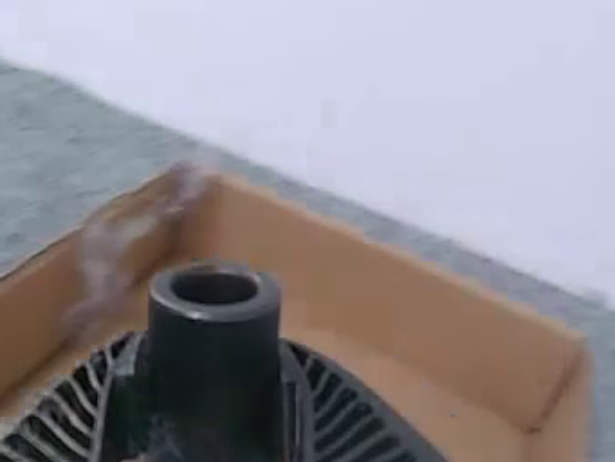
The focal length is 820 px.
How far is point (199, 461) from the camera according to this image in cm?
11.5

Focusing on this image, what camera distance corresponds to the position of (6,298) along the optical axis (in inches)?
9.74

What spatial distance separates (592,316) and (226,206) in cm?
19.3

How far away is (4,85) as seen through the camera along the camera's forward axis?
17.71 inches

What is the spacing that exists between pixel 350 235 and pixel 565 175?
0.446ft

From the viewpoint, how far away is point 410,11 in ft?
1.26

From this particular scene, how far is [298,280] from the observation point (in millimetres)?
338

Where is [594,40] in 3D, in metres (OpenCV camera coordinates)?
(0.126, -0.084, 0.368)

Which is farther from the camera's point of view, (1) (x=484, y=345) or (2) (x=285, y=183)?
(2) (x=285, y=183)

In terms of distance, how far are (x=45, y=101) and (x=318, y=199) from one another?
164mm

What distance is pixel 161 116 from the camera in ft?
1.49

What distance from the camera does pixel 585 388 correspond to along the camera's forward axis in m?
0.29

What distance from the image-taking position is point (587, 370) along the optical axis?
0.969 ft

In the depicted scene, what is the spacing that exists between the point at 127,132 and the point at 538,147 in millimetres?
214

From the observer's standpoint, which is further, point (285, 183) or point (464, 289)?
point (285, 183)

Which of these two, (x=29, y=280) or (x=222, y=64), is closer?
(x=29, y=280)

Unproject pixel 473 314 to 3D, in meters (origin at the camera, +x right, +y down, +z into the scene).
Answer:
(0.062, 0.031, 0.316)
